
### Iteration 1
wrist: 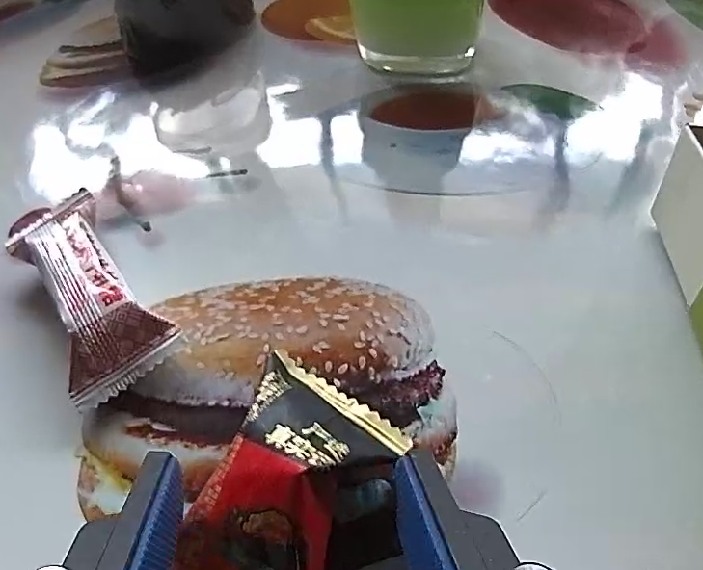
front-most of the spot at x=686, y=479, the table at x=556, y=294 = spot at x=686, y=479
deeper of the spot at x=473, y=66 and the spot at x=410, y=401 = spot at x=473, y=66
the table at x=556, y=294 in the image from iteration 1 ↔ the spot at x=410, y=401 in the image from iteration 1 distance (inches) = 2.1
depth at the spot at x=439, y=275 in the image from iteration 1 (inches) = 6.5

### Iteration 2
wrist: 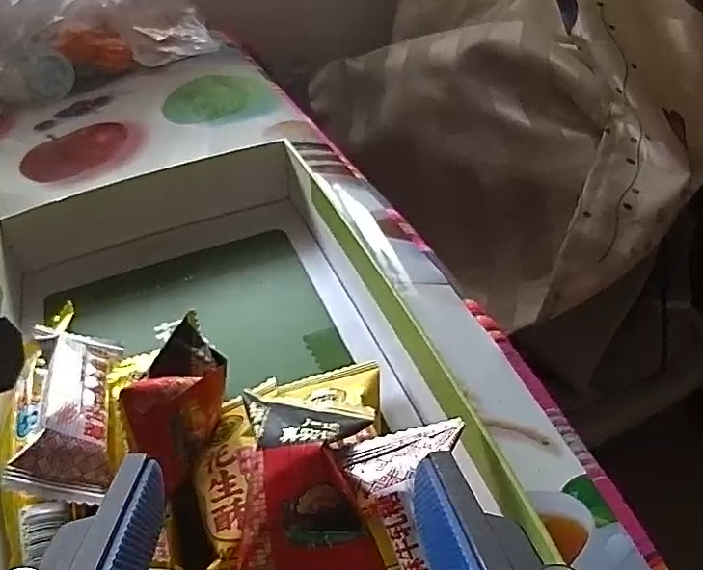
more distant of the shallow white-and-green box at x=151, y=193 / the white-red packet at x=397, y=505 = shallow white-and-green box
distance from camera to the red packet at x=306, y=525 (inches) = 5.5
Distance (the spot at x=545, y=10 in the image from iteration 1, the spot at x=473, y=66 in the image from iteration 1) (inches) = 3.0
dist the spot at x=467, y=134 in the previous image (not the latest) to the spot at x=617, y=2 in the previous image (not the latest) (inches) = 6.4
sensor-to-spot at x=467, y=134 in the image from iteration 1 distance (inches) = 8.0
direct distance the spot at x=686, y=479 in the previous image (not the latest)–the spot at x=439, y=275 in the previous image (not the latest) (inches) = 3.4
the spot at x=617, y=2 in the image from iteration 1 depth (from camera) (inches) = 10.8
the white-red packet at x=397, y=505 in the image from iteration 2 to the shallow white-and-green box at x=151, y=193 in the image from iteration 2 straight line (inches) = 7.6
